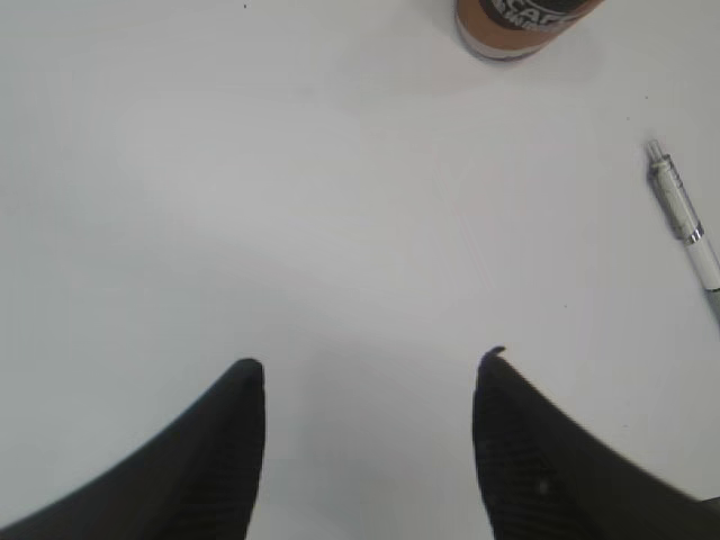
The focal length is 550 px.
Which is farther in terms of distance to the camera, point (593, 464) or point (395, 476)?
point (395, 476)

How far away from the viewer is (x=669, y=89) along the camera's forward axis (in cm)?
32.9

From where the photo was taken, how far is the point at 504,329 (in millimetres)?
315

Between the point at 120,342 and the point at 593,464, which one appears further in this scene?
the point at 120,342

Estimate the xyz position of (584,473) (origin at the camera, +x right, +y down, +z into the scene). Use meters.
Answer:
(0.031, 0.030, 0.076)

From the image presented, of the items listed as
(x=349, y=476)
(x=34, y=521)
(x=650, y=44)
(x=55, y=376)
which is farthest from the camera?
(x=650, y=44)

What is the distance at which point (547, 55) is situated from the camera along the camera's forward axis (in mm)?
318

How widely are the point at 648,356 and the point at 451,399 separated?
0.12 m

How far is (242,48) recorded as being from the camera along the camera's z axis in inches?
11.52

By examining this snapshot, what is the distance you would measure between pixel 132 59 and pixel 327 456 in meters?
0.23

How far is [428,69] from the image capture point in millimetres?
307

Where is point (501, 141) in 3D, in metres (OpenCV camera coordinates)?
(0.080, -0.062, 0.314)

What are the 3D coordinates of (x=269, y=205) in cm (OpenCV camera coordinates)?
(-4.9, -2.5, 29.5)

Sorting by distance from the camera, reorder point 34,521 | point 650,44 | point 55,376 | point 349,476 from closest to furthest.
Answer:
1. point 34,521
2. point 55,376
3. point 349,476
4. point 650,44

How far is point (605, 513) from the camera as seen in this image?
0.07 meters

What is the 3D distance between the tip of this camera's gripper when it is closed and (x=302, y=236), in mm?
185

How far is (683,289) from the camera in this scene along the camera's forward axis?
1.087 feet

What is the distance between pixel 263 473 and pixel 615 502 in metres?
0.26

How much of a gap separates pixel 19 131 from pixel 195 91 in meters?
0.09

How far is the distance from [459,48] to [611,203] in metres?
0.12

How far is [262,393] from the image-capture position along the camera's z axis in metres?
0.12

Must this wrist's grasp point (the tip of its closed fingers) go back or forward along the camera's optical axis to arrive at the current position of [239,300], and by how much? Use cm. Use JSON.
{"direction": "forward", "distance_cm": 17.3}

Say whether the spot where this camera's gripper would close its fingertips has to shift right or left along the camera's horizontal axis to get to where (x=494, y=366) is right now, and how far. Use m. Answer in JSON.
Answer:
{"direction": "right", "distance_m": 0.025}

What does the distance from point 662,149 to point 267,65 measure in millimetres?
233

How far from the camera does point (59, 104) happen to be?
0.918 ft

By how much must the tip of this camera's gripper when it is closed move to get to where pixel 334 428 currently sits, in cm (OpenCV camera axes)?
(-1.6, 6.4, 18.1)

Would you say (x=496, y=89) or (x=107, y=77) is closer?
(x=107, y=77)
